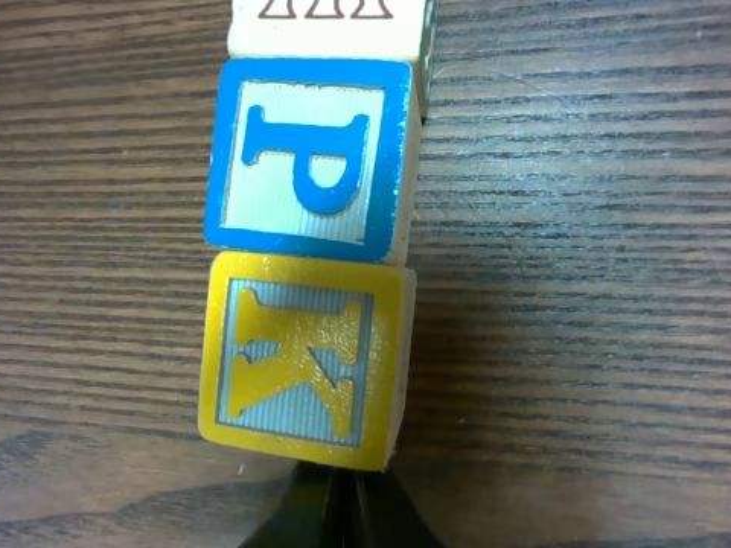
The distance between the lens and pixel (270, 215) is 0.074 m.
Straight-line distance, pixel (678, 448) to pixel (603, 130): 0.061 m.
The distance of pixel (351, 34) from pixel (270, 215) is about 0.029 m.
